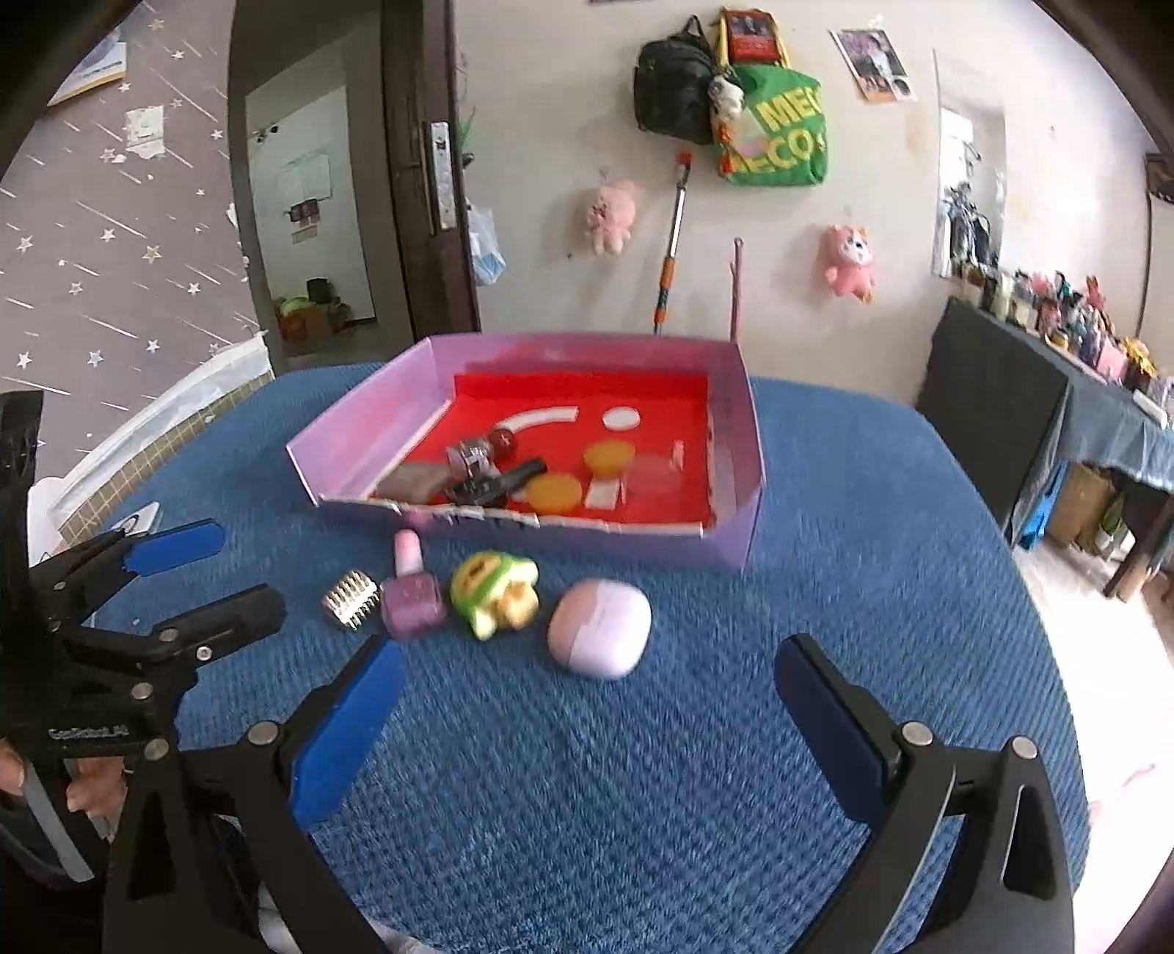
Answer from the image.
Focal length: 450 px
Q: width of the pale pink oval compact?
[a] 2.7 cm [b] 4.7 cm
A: b
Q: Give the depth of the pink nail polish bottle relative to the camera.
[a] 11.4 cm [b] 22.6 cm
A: b
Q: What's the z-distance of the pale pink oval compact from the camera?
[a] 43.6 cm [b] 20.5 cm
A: b
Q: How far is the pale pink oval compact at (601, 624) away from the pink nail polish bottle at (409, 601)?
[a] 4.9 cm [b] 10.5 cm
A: b
